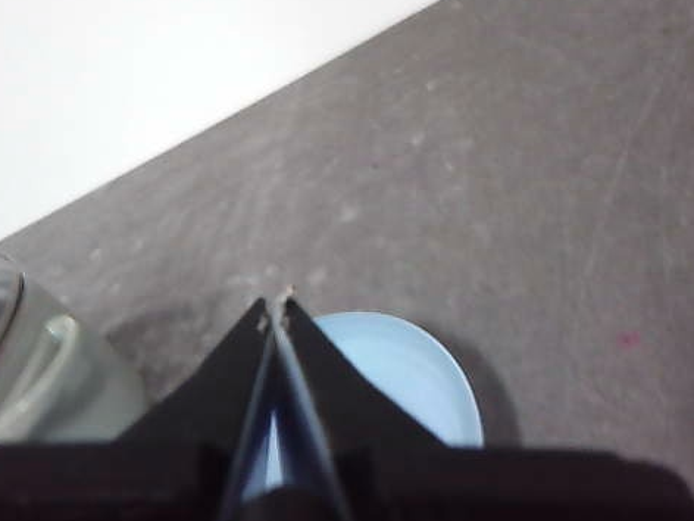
(1) Cutting the print down the middle and keeping only the right piece, would you still have most of the steamer?
Solution: no
(2) Tapping the steamer on its left edge sends it which way, toward the centre or away from the centre of the image?
Solution: toward the centre
